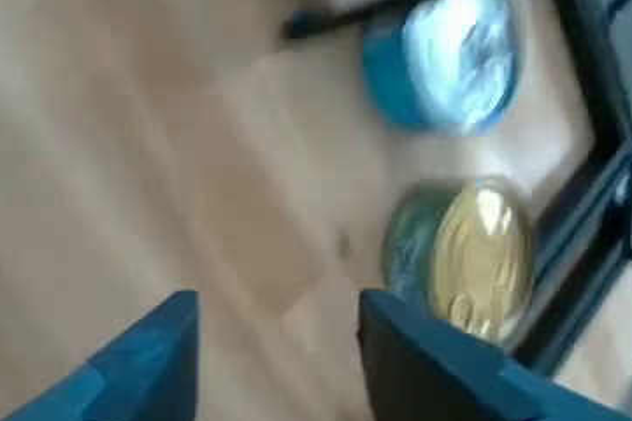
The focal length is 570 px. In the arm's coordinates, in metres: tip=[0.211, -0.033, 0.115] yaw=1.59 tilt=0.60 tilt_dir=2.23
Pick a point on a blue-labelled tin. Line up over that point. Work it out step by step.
Blue-labelled tin: at (443, 55)
Going straight down, the gripper lands at: (102, 257)
Gap right in the picture ≈ 0.158 m
Gap up in the picture ≈ 0.093 m
Picture right, in the arm's axes = (cos(yaw), sin(yaw)) = (cos(1.59), sin(1.59)) = (-0.019, 1.000)
Picture up, in the arm's axes = (-sin(yaw), cos(yaw)) = (-1.000, -0.019)
Move = gap right · picture right + gap up · picture up = 0.158 · (-0.019, 1.000) + 0.093 · (-1.000, -0.019) = (-0.096, 0.156) m
Target = tip + move = (0.211, -0.033) + (-0.096, 0.156) = (0.115, 0.123) m
Distance to move = √((-0.096)² + 0.156²) = 0.183 m
Lined up before the move (within 0.02 m)? 0.183 ≥ 0.02, so no
